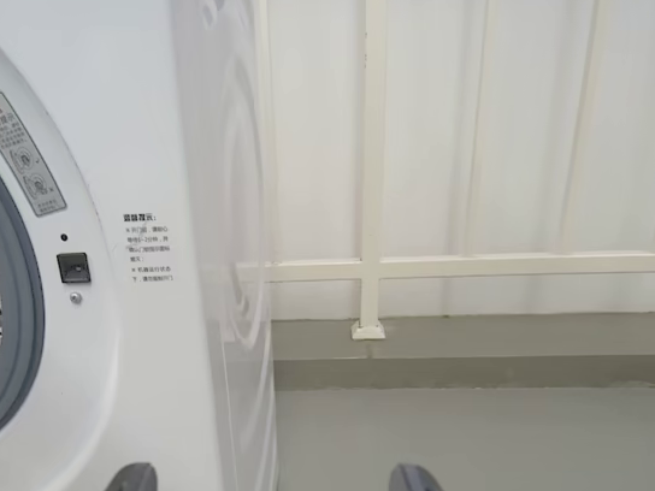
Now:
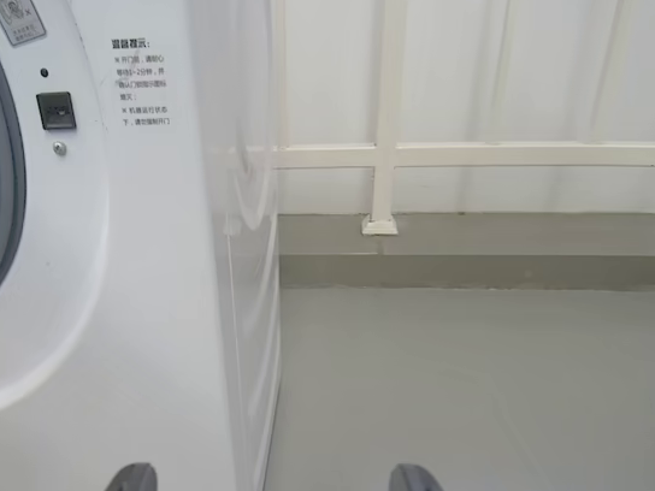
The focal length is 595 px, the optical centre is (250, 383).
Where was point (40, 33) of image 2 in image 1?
[61, 206]
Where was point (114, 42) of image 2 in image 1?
[126, 216]
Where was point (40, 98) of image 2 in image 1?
[60, 257]
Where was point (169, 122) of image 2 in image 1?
[172, 278]
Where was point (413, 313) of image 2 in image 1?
[404, 413]
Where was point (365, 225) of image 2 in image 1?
[354, 331]
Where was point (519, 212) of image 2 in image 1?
[500, 314]
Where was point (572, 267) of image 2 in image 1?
[553, 366]
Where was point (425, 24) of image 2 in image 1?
[402, 152]
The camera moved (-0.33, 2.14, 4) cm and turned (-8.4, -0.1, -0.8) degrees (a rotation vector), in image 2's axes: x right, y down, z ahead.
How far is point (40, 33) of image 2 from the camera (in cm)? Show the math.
Same point in image 1: (61, 206)
Lens distortion: too large to triangulate
Depth by eye ≈ 33.0 cm
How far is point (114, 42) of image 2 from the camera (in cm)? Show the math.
Same point in image 1: (126, 216)
Lens distortion: small
Corrected for the turn = (126, 216) rotated by (8.4, 0.1, 0.8) degrees = (123, 115)
Parallax in y = 115 - 42 = 73 px
Pixels from centre = 115 - 383 = -268 px
Depth = (focal length * move down - pixels from centre * move ahead) / parallax = (595 * 2.14 - (-268) * 4) / 73 = (1273.3 - (-1072)) / 73 = 2345.3 / 73 = 32.1 cm
